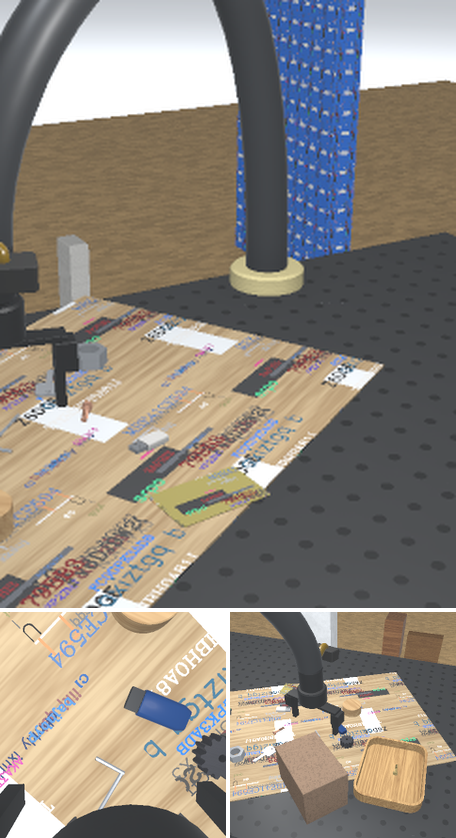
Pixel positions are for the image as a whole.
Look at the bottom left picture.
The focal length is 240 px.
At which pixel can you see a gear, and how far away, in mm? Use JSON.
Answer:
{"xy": [212, 753], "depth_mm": 164}

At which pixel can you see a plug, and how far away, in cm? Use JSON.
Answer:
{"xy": [158, 708], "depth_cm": 16.1}

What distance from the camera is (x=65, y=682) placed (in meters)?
0.165

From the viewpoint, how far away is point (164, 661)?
0.552ft

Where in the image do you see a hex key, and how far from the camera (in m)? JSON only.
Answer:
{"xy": [114, 784], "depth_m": 0.175}

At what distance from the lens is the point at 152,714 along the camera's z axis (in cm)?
16.1

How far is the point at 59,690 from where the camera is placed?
16.6 centimetres

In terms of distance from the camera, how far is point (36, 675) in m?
0.163

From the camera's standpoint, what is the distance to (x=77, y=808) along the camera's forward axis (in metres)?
0.179

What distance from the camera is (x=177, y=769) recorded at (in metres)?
0.180
